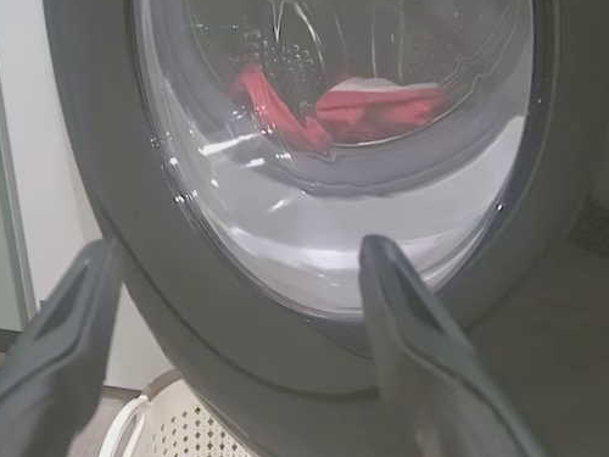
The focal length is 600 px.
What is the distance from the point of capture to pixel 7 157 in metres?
0.578

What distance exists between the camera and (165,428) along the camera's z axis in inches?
23.31

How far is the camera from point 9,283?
66.6 centimetres

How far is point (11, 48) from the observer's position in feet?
1.680

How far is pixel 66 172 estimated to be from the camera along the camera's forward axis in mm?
572

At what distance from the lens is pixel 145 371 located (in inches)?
28.19

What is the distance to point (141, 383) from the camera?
72.8 cm
